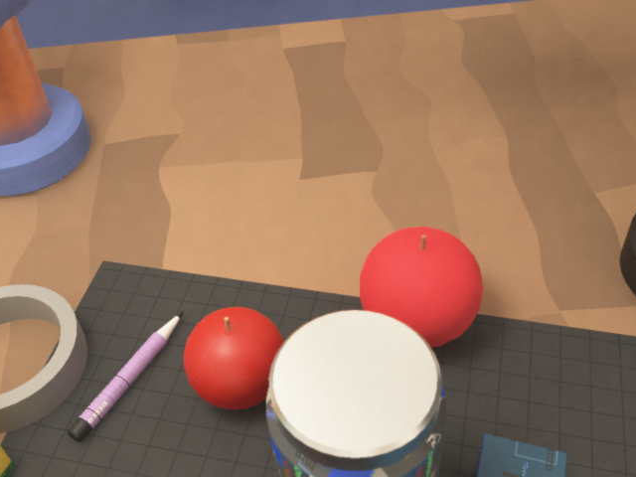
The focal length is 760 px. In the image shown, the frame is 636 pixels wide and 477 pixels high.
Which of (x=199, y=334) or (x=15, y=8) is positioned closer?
(x=199, y=334)

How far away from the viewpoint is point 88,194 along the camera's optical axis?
1.943 ft

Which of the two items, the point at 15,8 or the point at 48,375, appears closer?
the point at 48,375

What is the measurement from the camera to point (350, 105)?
65.3 cm

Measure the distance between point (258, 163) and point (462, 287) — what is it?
0.234m

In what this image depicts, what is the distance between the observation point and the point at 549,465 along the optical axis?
37.6 cm

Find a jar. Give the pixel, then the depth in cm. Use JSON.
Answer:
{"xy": [356, 399], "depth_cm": 30.2}

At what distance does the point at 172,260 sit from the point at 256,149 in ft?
0.429

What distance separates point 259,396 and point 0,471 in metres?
0.149

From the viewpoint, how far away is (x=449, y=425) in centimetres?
43.7

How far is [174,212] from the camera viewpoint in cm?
57.3

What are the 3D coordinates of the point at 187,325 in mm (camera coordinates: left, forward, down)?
(86, 498, 57)

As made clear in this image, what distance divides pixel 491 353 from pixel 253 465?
0.526ft

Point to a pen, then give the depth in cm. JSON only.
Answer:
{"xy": [121, 382], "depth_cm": 45.9}

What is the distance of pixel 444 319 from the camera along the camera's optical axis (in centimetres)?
43.3

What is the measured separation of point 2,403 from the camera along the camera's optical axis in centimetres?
43.6

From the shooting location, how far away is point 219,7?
2040 mm

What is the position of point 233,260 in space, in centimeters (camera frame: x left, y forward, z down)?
(6.0, 53.6, 1.6)
